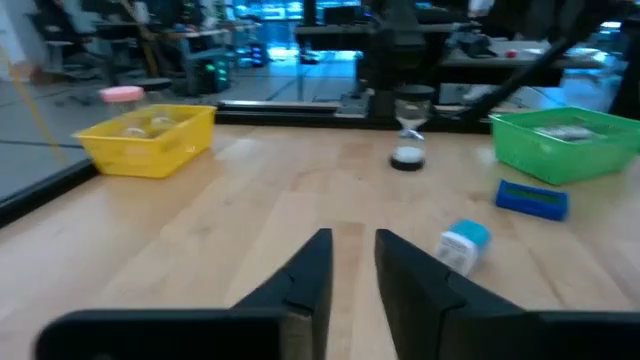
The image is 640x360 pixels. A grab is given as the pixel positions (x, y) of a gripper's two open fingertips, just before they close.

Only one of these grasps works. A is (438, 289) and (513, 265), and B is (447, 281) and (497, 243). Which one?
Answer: B

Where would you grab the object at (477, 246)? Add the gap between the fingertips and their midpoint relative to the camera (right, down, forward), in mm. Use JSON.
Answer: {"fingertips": [[445, 284], [495, 239]], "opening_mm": 78, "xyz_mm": [117, 59, 250]}

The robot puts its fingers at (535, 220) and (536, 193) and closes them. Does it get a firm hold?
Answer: Yes

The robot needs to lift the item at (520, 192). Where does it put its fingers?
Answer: [[488, 195], [573, 215]]

